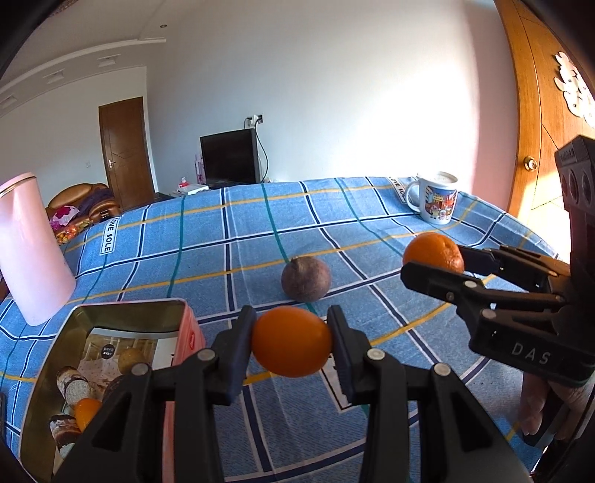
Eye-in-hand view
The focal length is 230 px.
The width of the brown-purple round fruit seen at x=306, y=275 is 48 millimeters.
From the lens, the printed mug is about 353 millimeters away.
